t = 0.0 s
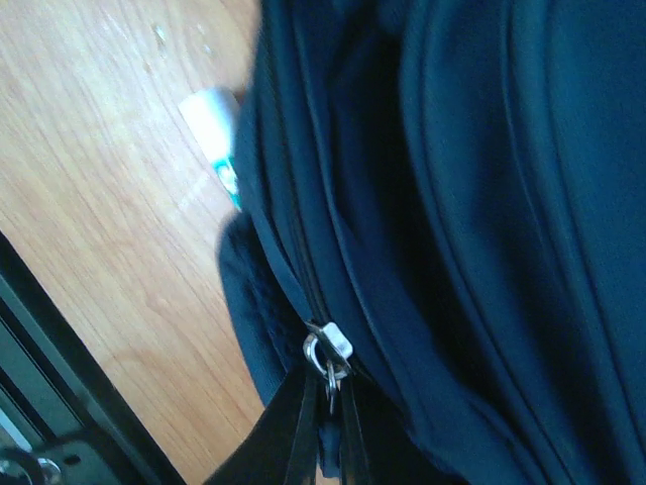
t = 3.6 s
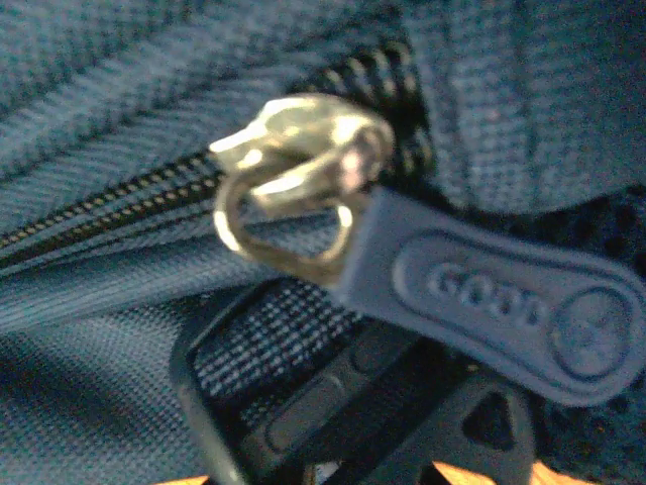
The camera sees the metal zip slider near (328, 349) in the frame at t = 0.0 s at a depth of 8.6 cm.
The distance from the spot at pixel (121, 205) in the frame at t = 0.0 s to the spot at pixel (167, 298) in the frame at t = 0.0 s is 4.6 cm.
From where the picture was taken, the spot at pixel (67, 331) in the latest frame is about 9.1 cm away.
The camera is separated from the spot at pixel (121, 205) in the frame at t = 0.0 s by 17.1 cm.
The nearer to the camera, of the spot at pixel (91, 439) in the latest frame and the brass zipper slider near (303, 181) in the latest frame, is the brass zipper slider near (303, 181) in the latest frame.
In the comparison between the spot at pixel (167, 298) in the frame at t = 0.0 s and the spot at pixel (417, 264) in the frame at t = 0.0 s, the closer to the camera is the spot at pixel (417, 264) in the frame at t = 0.0 s.
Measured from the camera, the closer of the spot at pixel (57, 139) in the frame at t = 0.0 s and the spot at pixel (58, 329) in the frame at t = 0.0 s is the spot at pixel (57, 139) in the frame at t = 0.0 s.
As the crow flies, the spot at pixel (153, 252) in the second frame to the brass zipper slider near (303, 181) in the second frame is 3.8 cm.
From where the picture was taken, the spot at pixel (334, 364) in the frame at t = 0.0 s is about 8.6 cm away.
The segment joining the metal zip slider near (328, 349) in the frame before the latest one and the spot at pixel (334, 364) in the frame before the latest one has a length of 0.3 cm.
